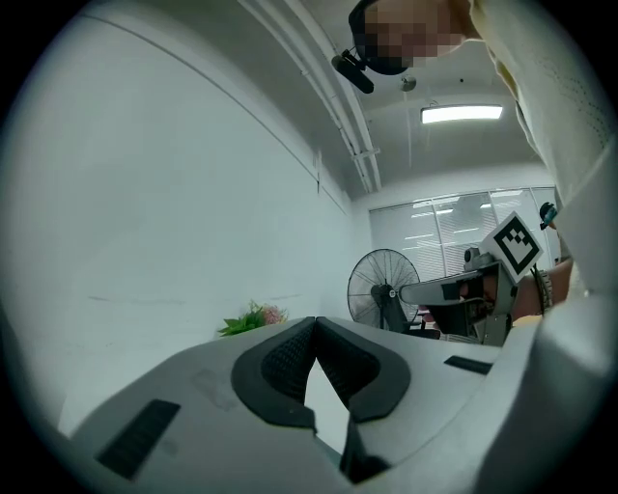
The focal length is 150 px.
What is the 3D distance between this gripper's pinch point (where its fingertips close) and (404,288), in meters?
0.14

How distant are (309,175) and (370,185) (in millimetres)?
1453

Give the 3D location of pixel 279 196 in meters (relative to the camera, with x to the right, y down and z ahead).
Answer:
(-0.205, -0.315, 0.873)

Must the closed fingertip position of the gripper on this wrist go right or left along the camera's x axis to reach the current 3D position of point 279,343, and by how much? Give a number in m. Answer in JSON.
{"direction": "left", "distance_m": 0.026}

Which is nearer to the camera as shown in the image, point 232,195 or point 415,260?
point 232,195

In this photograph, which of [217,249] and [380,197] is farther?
[380,197]

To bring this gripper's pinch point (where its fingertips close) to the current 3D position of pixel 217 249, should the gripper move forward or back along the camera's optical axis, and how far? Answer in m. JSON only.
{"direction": "forward", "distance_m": 0.402}

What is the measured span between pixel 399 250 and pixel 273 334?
2.42 m

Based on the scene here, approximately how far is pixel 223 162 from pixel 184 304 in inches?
23.58

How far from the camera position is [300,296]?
37.13 inches

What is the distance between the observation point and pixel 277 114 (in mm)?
918

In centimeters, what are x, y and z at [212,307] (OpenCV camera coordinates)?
(-37.1, 22.8, 46.0)

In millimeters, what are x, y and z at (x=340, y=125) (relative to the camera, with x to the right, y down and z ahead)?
(286, -1238, 1228)

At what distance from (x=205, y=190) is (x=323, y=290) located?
3.628ft

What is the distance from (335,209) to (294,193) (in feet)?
2.74

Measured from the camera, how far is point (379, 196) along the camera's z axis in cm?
234.4

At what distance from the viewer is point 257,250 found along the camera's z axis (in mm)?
686

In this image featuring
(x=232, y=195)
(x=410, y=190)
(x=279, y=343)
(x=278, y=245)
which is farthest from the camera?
(x=410, y=190)

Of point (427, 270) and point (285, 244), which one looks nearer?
point (285, 244)

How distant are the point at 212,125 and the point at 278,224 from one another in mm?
620

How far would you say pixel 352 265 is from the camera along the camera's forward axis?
208.8cm

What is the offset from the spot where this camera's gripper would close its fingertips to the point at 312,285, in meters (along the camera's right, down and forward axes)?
(-0.008, 0.242, 0.980)

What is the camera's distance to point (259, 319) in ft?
1.62

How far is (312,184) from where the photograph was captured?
129.4cm

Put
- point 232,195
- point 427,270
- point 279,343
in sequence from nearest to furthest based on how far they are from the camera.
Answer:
point 279,343 < point 232,195 < point 427,270

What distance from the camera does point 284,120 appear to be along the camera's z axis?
3.275 ft

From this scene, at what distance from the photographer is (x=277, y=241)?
82.2 centimetres
